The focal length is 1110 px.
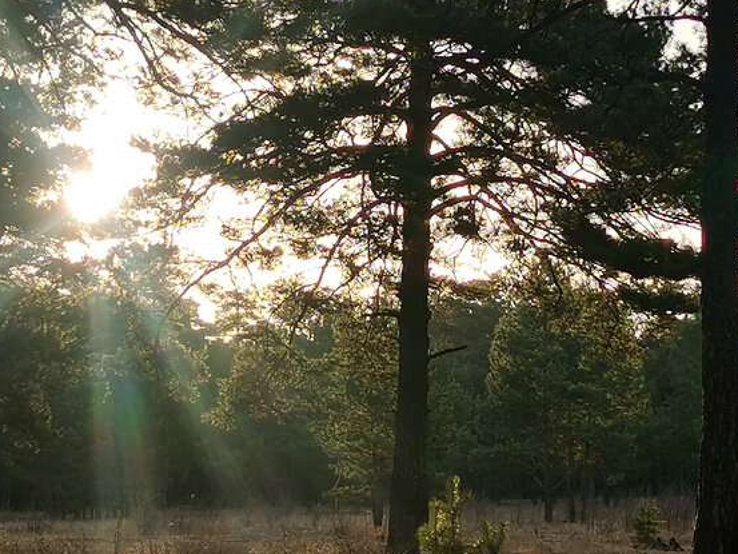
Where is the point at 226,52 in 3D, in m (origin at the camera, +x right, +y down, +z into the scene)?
(-1.40, -2.21, 10.88)

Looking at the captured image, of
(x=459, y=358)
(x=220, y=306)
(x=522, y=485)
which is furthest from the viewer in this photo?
(x=522, y=485)

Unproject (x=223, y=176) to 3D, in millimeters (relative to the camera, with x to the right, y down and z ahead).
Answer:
(-1904, -1330, 14663)

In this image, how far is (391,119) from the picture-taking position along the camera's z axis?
1484cm

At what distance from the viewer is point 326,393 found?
35.6 metres

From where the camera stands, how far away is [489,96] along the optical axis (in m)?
14.1

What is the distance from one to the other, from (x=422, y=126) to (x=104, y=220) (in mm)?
4745

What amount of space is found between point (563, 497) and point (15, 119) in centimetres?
5228

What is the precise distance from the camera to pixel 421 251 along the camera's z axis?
55.6ft

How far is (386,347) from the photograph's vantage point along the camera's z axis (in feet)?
62.6

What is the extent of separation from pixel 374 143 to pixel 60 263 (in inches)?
218

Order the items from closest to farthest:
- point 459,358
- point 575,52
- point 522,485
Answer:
point 575,52
point 459,358
point 522,485

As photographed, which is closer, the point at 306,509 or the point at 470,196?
the point at 470,196

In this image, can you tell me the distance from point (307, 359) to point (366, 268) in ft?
10.8

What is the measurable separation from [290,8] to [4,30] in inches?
166

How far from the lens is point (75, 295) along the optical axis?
18.2 meters

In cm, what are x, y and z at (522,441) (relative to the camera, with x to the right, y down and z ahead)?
(650, 686, 4738)

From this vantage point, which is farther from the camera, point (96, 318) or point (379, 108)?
point (96, 318)

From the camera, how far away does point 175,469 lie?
209 ft

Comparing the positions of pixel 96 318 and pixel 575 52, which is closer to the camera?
pixel 575 52

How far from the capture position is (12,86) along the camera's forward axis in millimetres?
14078

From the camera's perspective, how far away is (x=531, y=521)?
1650 inches

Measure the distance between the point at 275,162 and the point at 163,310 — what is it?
3.19 metres
